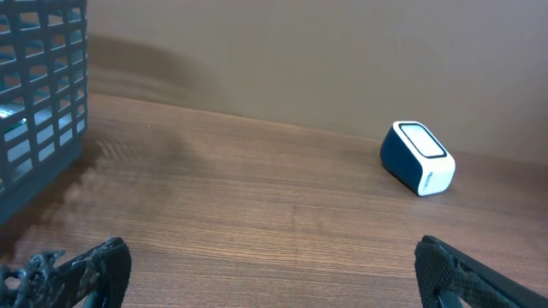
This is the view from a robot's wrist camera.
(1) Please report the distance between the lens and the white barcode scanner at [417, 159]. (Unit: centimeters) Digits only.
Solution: 45.3
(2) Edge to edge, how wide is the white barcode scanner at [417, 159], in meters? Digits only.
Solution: 0.134
